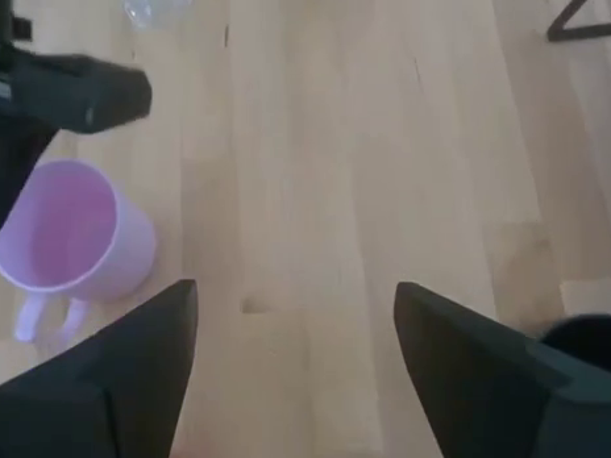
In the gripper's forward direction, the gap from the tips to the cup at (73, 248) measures 21cm.
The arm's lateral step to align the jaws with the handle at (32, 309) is 15cm left.
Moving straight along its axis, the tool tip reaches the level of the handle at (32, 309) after 12cm.
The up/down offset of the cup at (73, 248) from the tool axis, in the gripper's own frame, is 7cm down.
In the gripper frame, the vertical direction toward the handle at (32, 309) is down.
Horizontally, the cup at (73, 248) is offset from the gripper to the left.
